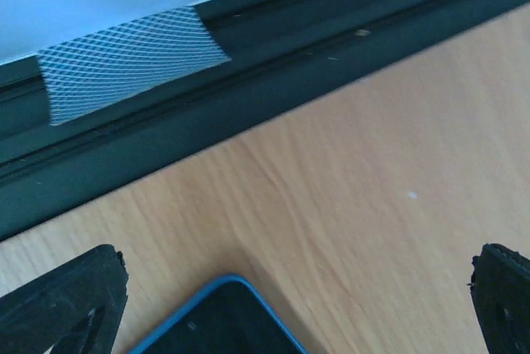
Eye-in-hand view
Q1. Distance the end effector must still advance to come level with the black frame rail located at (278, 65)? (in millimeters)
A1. Roughly 118 millimeters

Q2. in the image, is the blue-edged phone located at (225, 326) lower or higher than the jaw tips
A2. Lower

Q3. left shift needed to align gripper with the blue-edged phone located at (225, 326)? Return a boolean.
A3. True

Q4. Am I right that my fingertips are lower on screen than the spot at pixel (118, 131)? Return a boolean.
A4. True

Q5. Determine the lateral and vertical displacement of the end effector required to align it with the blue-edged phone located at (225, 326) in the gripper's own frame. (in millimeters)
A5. 31 millimeters left and 68 millimeters down

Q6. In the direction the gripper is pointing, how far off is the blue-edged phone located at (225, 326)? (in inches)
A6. Roughly 1.4 inches

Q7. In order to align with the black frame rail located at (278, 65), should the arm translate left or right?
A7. Left

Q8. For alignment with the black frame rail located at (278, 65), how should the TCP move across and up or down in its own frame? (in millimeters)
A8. 11 millimeters left and 22 millimeters up

